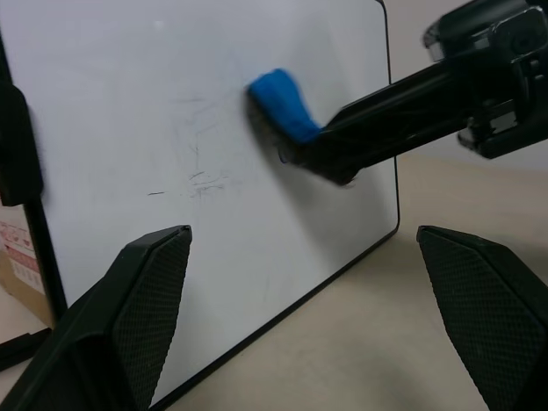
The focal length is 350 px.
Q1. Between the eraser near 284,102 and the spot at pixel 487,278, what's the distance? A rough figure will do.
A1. 11 centimetres

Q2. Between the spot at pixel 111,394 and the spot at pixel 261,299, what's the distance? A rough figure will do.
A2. 12 centimetres

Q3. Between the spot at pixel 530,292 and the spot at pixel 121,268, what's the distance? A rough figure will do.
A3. 8 centimetres

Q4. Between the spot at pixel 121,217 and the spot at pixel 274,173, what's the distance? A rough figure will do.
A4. 8 centimetres

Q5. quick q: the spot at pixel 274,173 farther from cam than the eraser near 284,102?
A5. yes

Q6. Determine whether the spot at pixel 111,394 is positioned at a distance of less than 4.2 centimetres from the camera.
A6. no

